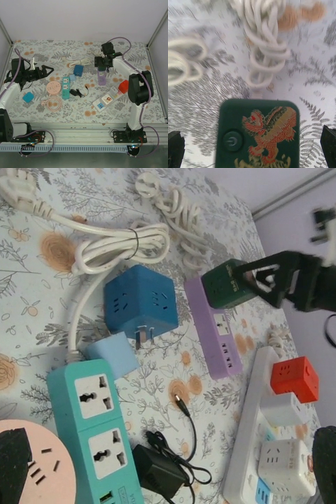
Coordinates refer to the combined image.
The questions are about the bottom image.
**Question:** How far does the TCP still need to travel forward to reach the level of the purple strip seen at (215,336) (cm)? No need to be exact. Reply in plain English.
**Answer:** Along the gripper's pointing direction, the purple strip seen at (215,336) lies ahead of the fingertips by 33 cm.

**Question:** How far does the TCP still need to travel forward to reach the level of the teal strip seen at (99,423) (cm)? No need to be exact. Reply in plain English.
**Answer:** Along the gripper's pointing direction, the teal strip seen at (99,423) lies ahead of the fingertips by 13 cm.

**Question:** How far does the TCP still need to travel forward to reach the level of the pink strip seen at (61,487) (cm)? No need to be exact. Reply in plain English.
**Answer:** Along the gripper's pointing direction, the pink strip seen at (61,487) lies ahead of the fingertips by 8 cm.

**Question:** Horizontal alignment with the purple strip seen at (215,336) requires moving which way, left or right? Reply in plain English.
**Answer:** The side of the gripper that the purple strip seen at (215,336) is on is the right.

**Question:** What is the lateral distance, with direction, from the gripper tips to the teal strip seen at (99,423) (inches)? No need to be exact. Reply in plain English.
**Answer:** To line the gripper up with the teal strip seen at (99,423), it needs to move 2 in to the left.

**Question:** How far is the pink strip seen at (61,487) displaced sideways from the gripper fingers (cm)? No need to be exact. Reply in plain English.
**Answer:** To line the gripper up with the pink strip seen at (61,487), it needs to move 8 cm to the left.

